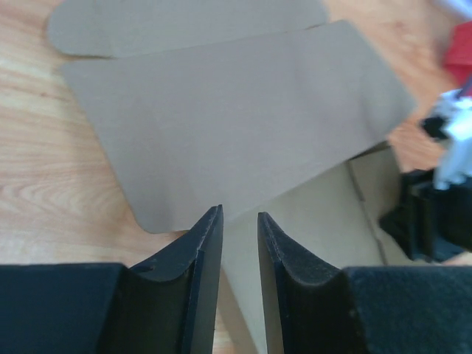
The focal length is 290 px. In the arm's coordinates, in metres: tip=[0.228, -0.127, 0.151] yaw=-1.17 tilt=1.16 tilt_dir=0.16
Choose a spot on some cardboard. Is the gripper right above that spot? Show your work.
Cardboard: pixel (112, 29)
Where the gripper would land: (171, 226)
Error right in the image ≈ -0.070 m
Error up in the image ≈ 0.181 m
Image right, in the arm's axes = (cos(yaw), sin(yaw)) = (cos(-1.17), sin(-1.17)) = (0.390, -0.921)
Image up, in the arm's axes = (-sin(yaw), cos(yaw)) = (0.921, 0.390)
Move = error right * image right + error up * image up = -0.070 * (0.390, -0.921) + 0.181 * (0.921, 0.390) = (0.139, 0.135) m
Goal = tip + move = (0.228, -0.127) + (0.139, 0.135) = (0.367, 0.008) m
Length of the move = sqrt(0.139^2 + 0.135^2) = 0.194 m
Lined up (within 0.02 m)? 0.194 >= 0.02, so no
